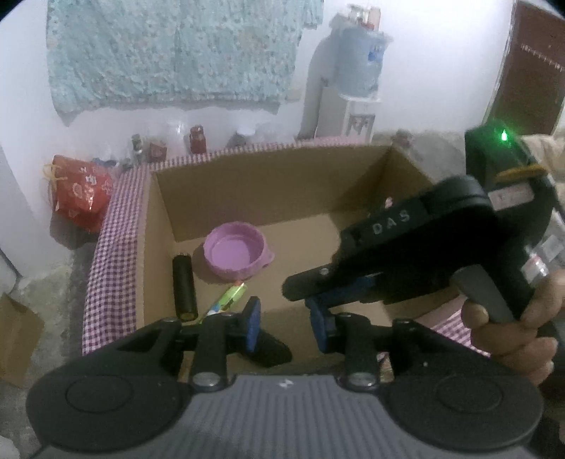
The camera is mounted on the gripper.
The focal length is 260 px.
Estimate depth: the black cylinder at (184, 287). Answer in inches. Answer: That's 10.7 inches.
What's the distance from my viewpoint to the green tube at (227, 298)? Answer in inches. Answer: About 11.1 inches.
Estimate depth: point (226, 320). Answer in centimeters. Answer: I'd estimate 9.9 centimeters.
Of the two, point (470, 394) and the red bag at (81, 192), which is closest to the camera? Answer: Point (470, 394), I think.
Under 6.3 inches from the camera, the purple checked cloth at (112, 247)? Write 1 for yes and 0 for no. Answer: 0
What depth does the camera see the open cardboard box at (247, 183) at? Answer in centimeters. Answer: The open cardboard box at (247, 183) sits about 30.9 centimeters away.
